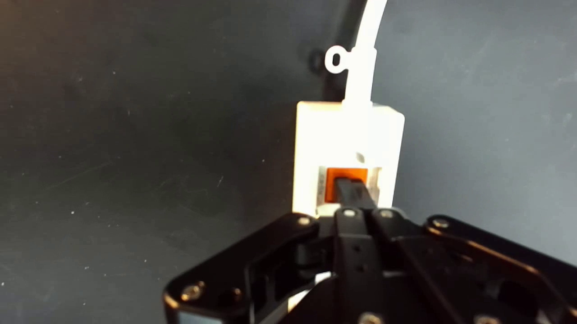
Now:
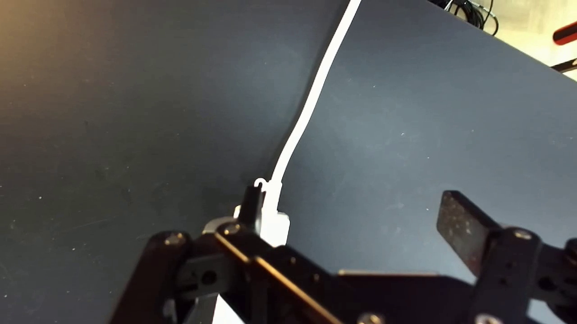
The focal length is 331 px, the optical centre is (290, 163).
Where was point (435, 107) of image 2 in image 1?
out of view
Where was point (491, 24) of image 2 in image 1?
out of view
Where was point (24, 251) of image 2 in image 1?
[1, 225]
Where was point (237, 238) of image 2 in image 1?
on the gripper
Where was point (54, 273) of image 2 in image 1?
[57, 247]
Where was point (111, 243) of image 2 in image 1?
[125, 197]
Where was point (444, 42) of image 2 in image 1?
out of view
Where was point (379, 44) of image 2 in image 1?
out of view
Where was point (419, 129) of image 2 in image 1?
out of view
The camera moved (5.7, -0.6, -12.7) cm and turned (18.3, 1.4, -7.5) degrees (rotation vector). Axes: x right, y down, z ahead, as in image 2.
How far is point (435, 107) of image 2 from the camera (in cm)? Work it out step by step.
Match in image 1: out of view, so can't triangulate
Depth ≈ 33.7 cm
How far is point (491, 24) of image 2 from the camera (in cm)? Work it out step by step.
Match in image 1: out of view, so can't triangulate
Depth ≈ 127.7 cm
